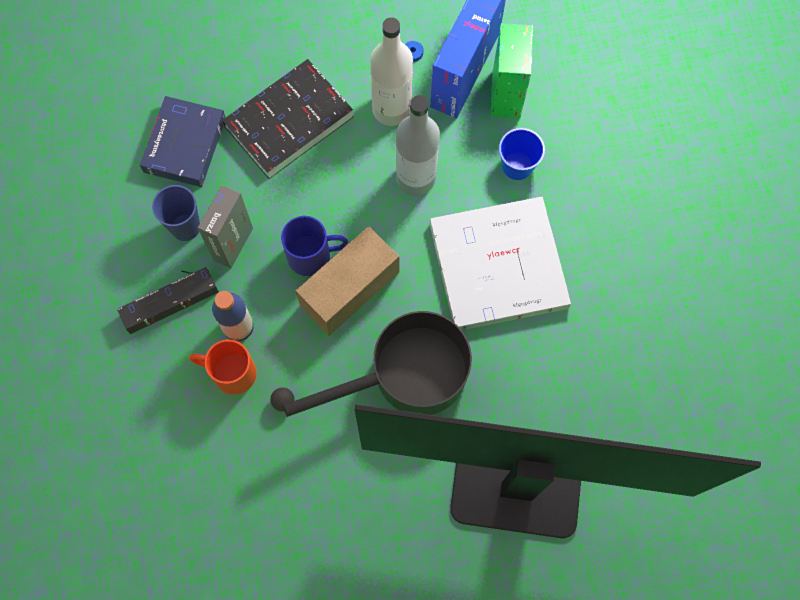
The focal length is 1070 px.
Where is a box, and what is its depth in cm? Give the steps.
Position in the image: (499, 263)
Endpoints: (442, 275), (556, 251)
Span in pixels = √((556 - 442)² + (275 - 251)²) = 116 px
Real span ≈ 21.4 cm
Distance from the camera = focal length × real span / span in pixels = 1070 × 21.4 / 116 = 197.4 cm
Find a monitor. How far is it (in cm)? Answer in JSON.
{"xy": [536, 467], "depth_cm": 160.5}
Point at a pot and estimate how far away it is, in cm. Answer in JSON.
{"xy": [409, 366], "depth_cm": 193.2}
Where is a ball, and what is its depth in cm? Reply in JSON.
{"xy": [281, 398], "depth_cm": 187.5}
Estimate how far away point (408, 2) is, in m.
2.155
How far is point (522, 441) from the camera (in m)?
1.471
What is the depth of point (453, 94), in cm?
199.7
